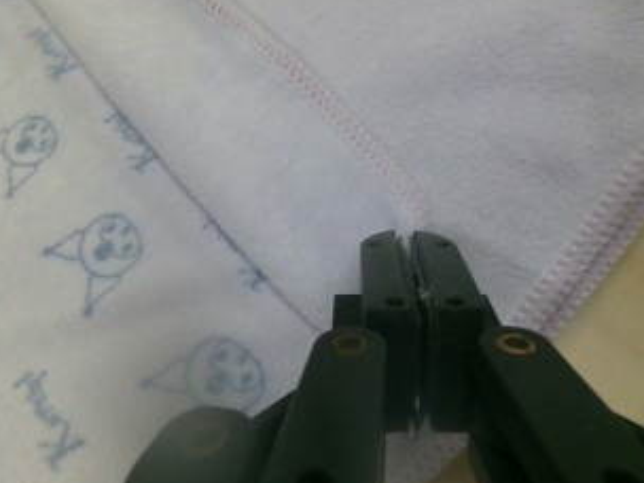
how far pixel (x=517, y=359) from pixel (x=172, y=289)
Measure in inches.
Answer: 3.5 inches
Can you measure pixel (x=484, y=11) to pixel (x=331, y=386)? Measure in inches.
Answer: 4.8 inches
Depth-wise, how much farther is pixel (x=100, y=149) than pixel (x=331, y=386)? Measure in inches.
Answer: 3.9 inches
